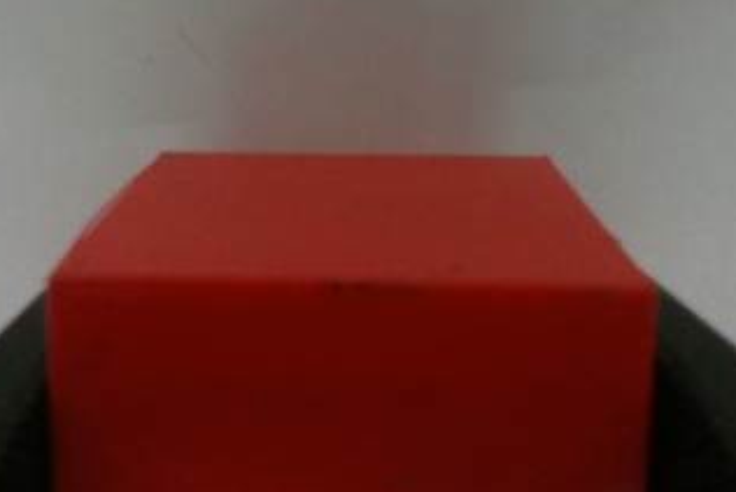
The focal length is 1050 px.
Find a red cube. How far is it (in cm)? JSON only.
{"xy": [355, 325], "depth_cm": 9.5}
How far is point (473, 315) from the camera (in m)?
0.096
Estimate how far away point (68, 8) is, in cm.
14.5
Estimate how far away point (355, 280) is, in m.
0.095
